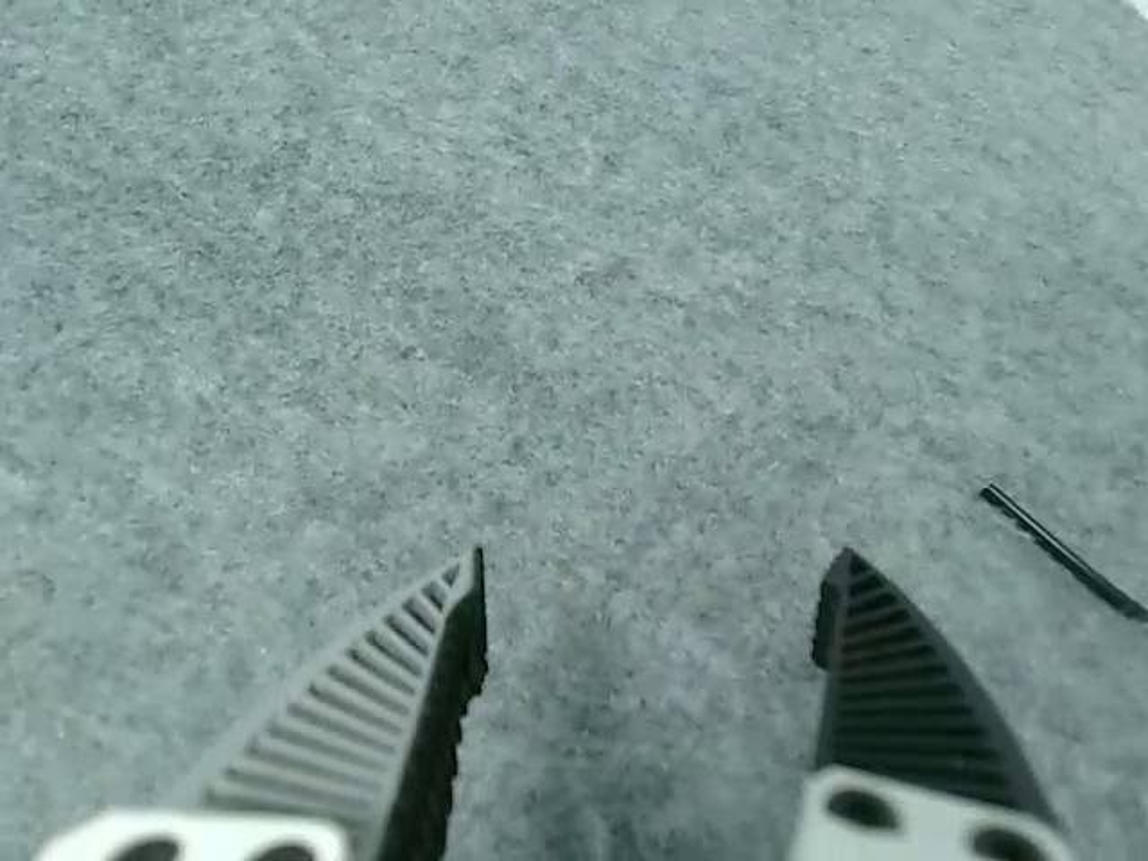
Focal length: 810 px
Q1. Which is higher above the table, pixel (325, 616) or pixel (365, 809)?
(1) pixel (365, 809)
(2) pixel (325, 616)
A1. (1) pixel (365, 809)

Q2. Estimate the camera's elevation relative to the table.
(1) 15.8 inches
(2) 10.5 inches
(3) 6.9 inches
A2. (3) 6.9 inches

